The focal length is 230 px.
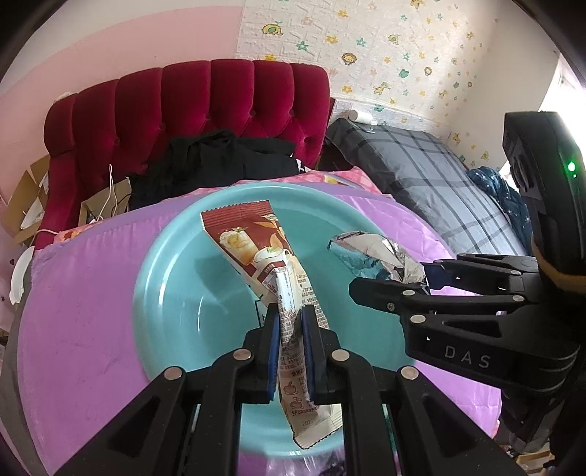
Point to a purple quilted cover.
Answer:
(73, 311)

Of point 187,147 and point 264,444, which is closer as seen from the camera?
point 264,444

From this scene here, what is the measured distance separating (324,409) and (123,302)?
0.860 ft

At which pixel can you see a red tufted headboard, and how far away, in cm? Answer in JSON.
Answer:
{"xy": [205, 106], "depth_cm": 66.9}

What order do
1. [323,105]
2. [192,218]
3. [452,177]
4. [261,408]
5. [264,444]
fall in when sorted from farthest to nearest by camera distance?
1. [452,177]
2. [323,105]
3. [192,218]
4. [261,408]
5. [264,444]

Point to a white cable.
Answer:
[111,176]

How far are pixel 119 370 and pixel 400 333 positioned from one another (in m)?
0.316

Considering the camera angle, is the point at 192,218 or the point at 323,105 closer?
the point at 192,218

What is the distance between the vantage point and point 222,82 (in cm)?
63.6

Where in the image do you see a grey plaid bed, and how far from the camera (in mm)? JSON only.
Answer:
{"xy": [439, 183], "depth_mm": 1035}

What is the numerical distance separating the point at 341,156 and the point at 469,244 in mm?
807

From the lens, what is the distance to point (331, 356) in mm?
76

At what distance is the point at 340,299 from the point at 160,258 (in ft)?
0.722

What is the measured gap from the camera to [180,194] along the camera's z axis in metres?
0.604

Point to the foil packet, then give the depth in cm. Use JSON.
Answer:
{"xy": [366, 252], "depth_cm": 14.7}

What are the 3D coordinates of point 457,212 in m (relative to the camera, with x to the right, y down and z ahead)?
(0.875, -0.211, 0.910)

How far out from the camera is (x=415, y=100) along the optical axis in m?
1.159

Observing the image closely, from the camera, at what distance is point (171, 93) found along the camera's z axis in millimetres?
573

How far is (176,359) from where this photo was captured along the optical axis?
0.527 feet

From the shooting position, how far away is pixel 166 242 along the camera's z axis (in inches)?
7.50

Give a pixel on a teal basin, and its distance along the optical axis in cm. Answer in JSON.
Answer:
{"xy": [164, 293], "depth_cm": 18.4}

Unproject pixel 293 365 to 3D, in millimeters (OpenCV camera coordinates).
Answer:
(2, 59, 108)

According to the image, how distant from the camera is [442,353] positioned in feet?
0.209
